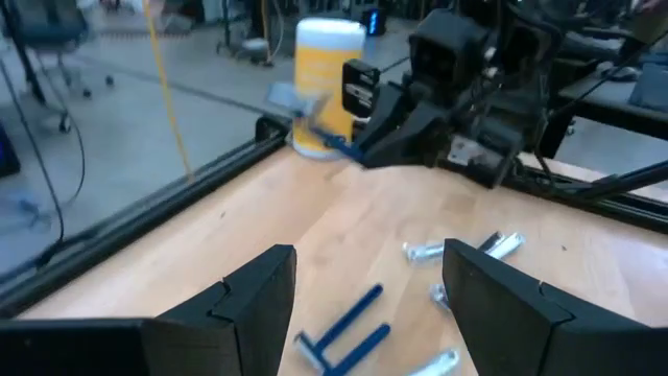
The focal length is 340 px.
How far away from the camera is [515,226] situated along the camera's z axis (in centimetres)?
48.5

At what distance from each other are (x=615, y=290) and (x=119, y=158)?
8.174 feet

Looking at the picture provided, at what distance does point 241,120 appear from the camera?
2816 mm

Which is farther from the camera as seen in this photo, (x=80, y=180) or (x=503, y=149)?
(x=80, y=180)

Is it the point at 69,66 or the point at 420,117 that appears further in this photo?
the point at 69,66

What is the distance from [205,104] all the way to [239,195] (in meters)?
2.848

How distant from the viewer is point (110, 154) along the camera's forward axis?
219.7 centimetres

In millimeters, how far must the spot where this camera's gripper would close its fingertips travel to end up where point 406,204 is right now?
408

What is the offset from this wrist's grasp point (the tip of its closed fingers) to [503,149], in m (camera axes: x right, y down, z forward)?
(0.122, -0.052, 0.156)

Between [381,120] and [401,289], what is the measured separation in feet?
0.617

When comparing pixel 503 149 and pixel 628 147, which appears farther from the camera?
pixel 628 147

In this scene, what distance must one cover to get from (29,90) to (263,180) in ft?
10.493

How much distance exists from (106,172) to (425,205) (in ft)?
7.011

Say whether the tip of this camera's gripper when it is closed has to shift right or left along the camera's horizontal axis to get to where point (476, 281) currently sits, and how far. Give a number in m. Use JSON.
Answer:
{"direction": "right", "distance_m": 0.025}

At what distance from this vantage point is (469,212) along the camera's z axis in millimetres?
503

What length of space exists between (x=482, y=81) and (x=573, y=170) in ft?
1.499

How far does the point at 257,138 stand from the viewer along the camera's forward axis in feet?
2.195

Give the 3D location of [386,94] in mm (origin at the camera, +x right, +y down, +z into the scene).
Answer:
(44, -86, 299)

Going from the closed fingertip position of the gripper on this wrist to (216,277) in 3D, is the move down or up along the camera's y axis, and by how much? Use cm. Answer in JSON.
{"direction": "down", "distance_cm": 7.3}

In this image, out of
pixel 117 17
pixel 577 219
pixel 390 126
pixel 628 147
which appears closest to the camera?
pixel 390 126

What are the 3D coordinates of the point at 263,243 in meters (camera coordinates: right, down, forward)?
(-0.088, 0.063, 0.408)

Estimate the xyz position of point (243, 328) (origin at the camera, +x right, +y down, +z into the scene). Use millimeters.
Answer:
(-17, 26, 63)

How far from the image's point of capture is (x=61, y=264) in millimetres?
331

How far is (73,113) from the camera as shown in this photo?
2640 mm

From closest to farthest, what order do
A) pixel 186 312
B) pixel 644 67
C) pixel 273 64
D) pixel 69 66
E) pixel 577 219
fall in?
pixel 186 312, pixel 577 219, pixel 644 67, pixel 69 66, pixel 273 64

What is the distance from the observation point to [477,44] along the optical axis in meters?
0.257

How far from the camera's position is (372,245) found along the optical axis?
0.424m
